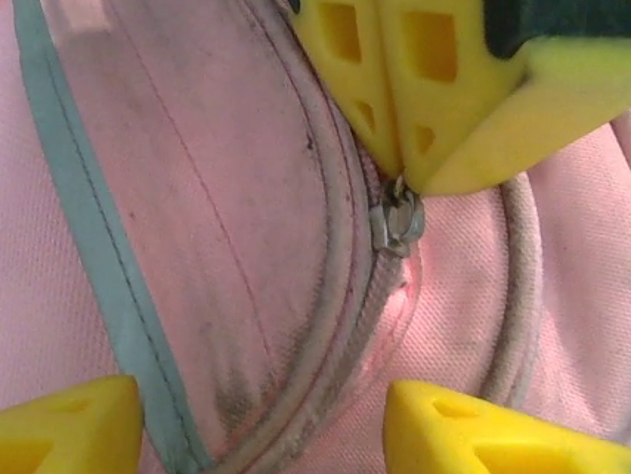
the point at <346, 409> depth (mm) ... 105
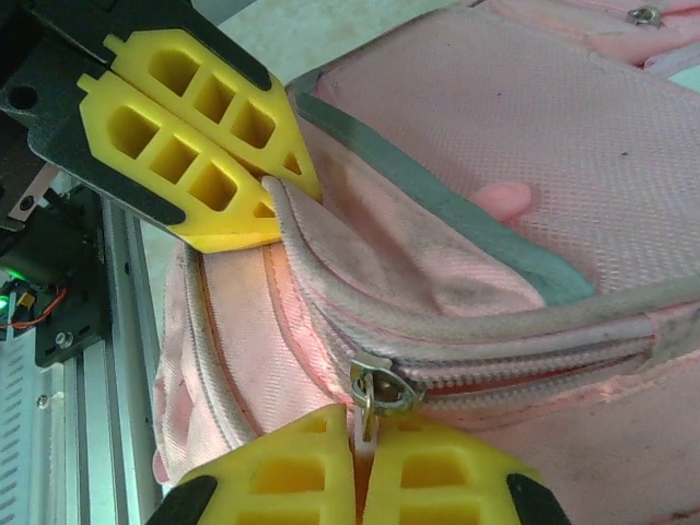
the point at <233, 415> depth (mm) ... 106
